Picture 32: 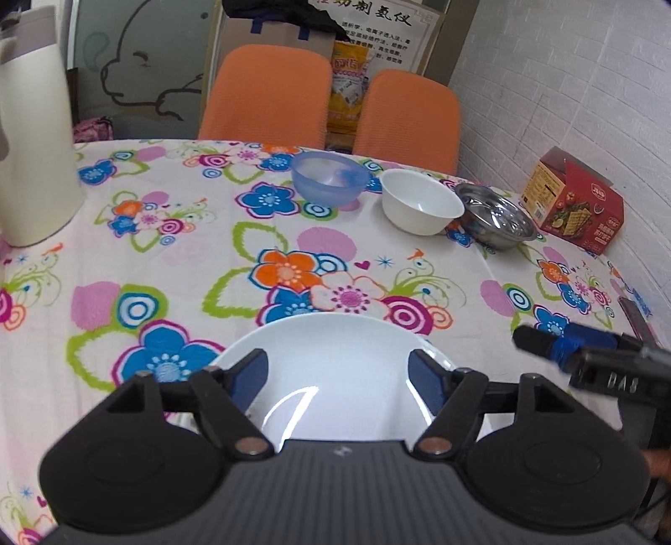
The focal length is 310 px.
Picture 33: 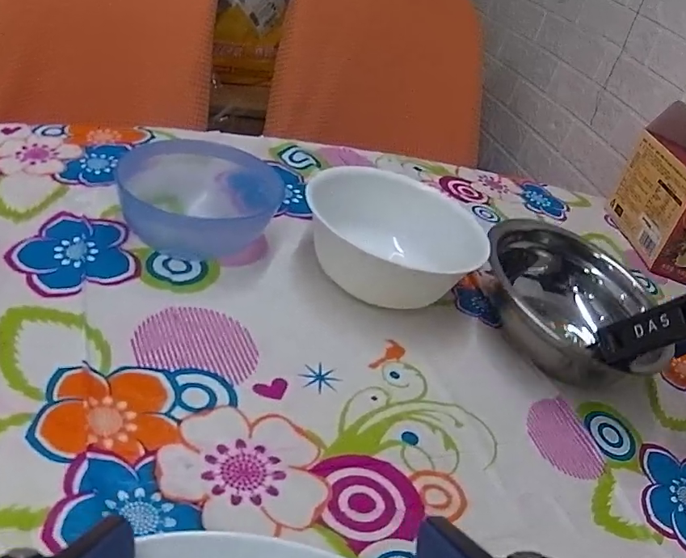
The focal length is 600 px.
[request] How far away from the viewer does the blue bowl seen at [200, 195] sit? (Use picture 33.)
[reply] 39.9 centimeters
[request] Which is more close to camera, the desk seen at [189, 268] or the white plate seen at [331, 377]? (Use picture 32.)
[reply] The white plate
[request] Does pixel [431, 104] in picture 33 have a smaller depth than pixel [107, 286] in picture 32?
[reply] No
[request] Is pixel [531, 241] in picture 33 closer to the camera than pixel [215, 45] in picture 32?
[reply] Yes
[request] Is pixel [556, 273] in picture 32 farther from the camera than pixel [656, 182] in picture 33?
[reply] No
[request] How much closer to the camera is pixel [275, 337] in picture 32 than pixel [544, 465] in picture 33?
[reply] 10.9 centimeters
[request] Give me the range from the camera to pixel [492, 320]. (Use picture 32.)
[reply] 31.5 centimeters
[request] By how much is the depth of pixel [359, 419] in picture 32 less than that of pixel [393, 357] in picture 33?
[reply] 14.1 centimeters
